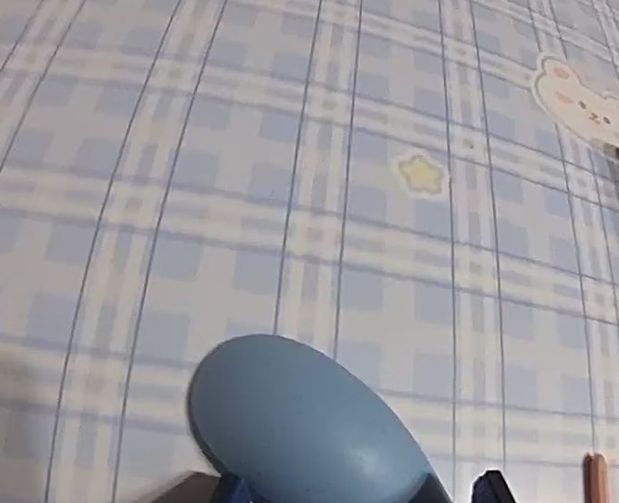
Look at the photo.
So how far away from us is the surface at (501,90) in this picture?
approx. 21.3 cm

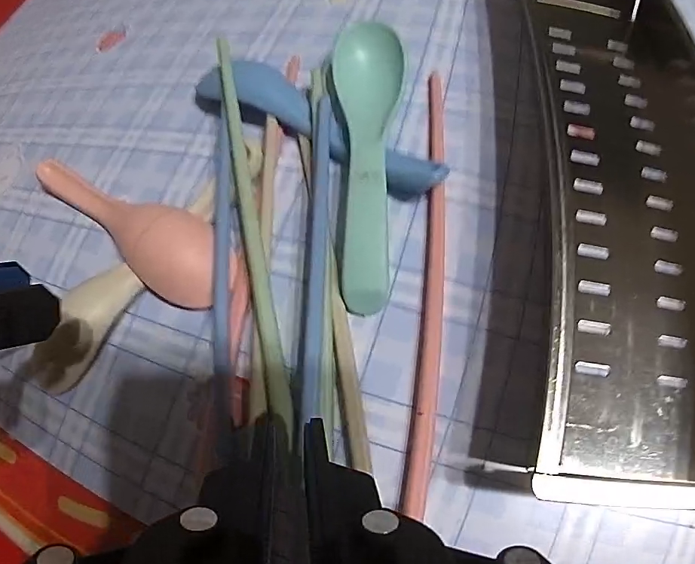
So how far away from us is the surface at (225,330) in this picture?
approx. 17.2 cm

